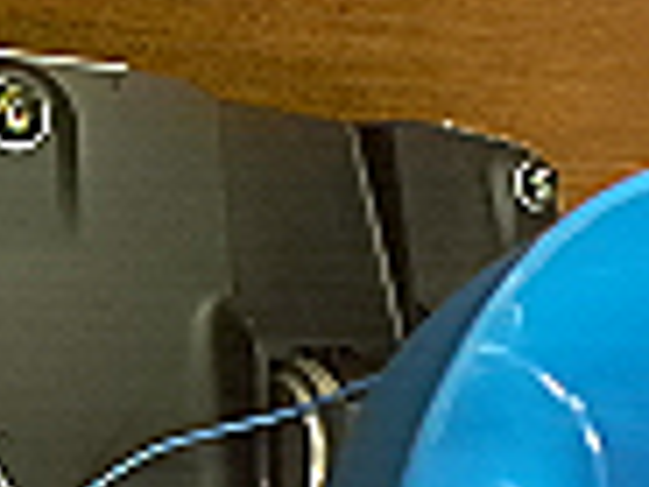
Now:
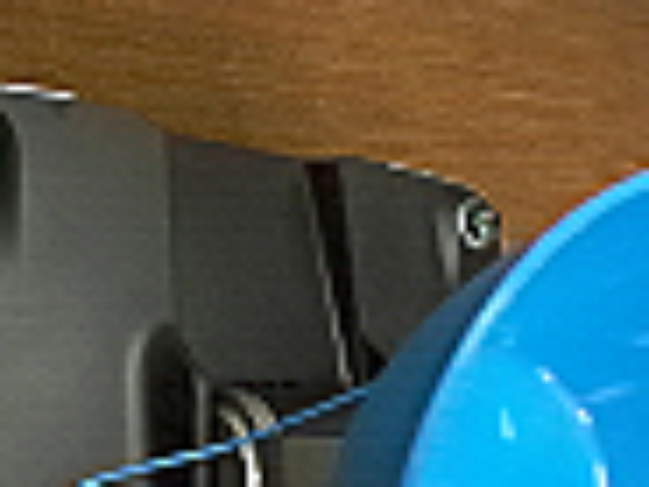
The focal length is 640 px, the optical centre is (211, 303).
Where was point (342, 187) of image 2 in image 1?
[393, 151]
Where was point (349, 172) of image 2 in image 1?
[400, 137]
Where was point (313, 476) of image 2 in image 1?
hidden
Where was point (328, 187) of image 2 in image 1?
[379, 148]
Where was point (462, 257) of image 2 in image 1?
[519, 220]
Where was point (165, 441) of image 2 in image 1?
[229, 406]
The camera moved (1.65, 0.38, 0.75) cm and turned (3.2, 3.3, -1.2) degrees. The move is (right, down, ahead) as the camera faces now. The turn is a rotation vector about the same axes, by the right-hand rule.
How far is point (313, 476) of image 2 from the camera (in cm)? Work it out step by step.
Match in image 1: hidden, so can't triangulate
Depth by eye ≈ 41.4 cm
